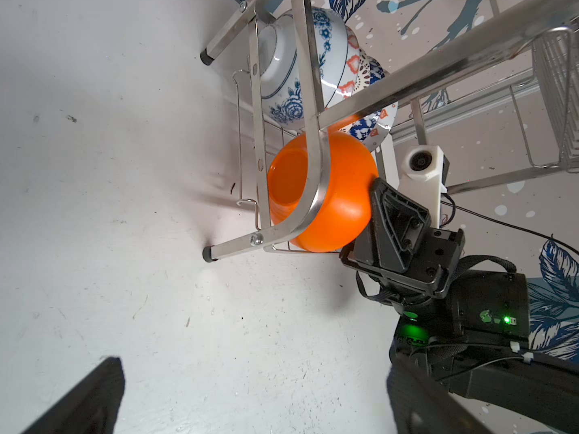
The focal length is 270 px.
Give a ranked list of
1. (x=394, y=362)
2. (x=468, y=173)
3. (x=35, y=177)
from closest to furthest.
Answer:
1. (x=394, y=362)
2. (x=35, y=177)
3. (x=468, y=173)

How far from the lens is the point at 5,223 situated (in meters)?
0.159

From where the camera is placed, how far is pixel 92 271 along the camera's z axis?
7.64 inches

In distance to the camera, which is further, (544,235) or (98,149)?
(544,235)

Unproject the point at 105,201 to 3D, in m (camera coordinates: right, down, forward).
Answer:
(-0.154, -0.012, 0.210)

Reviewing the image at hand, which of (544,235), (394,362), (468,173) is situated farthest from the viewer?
(468,173)

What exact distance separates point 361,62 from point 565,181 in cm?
64.9

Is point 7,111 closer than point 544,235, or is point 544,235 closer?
point 7,111

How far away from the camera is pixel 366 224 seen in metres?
0.249

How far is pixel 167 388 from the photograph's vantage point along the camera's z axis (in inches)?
8.86

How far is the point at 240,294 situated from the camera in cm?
30.5

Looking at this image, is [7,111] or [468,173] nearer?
[7,111]

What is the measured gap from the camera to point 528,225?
0.703 m

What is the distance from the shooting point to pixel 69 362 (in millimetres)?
175

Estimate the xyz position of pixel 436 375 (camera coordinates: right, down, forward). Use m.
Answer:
(0.159, 0.165, 0.332)

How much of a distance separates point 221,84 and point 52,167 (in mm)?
219

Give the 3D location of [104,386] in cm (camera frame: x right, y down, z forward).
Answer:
(-5.7, 4.8, 7.7)

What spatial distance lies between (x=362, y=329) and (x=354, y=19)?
1.749ft

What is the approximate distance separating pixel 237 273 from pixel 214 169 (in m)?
0.114

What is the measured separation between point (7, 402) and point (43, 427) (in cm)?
15.8

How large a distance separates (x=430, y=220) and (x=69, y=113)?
1.089ft

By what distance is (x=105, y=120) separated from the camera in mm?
221

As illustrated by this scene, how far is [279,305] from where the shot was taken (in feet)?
1.151
